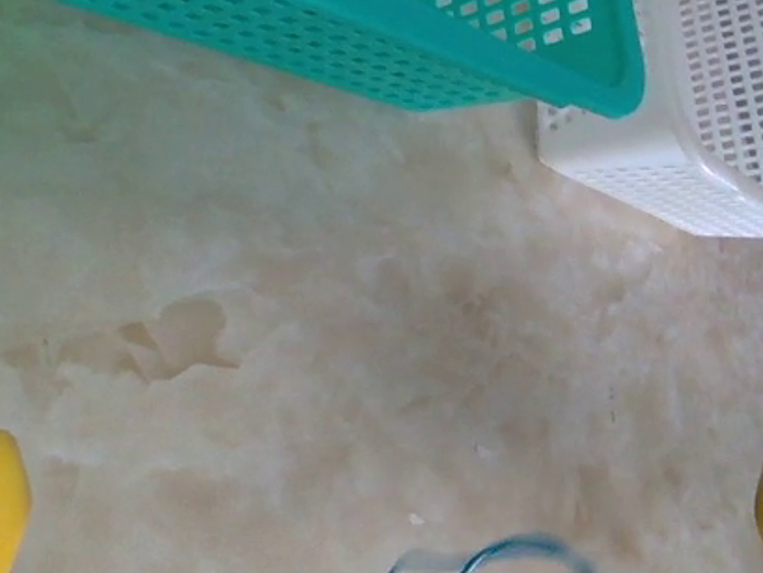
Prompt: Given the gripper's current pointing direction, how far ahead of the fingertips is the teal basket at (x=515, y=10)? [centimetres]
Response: 28.8 cm

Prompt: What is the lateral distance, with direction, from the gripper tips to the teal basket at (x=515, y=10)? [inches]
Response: 2.3 in to the right

